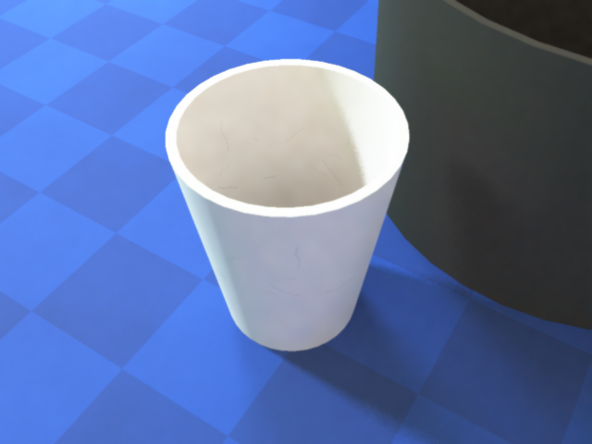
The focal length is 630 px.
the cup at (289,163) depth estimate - 24.5 centimeters
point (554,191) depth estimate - 20.4 centimeters
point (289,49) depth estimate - 38.4 centimeters
